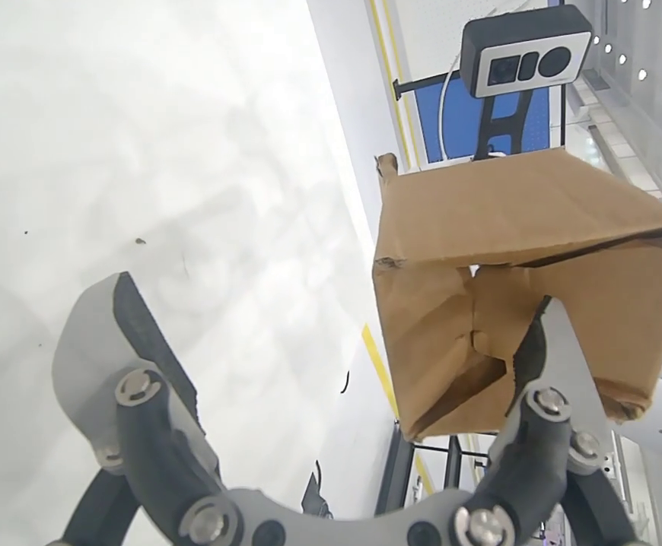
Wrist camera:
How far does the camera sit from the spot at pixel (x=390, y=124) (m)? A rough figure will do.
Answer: around 2.61 meters
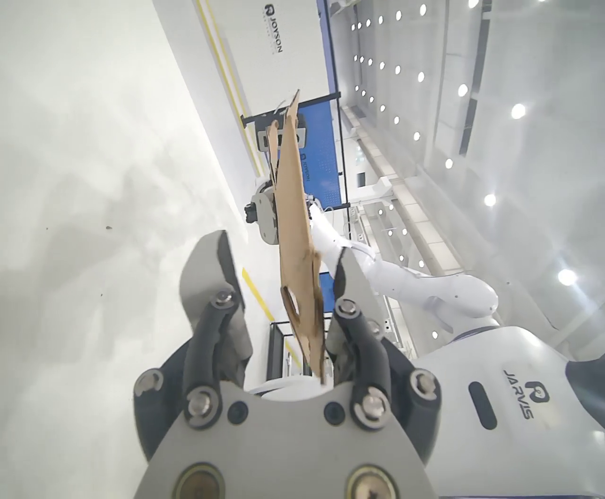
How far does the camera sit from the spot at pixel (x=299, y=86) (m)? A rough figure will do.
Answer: around 2.34 meters
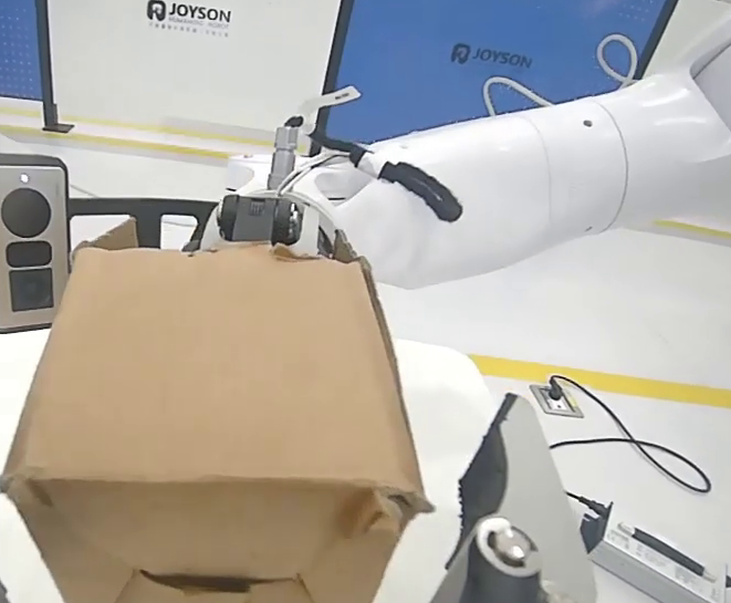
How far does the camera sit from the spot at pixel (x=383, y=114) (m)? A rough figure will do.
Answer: around 2.87 meters
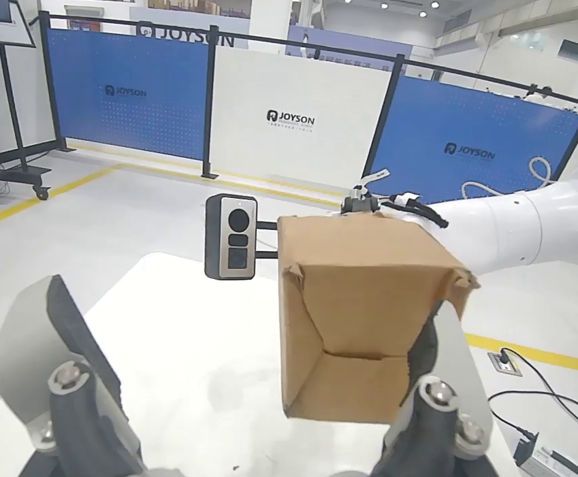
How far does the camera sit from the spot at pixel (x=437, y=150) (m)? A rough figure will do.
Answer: around 2.75 meters
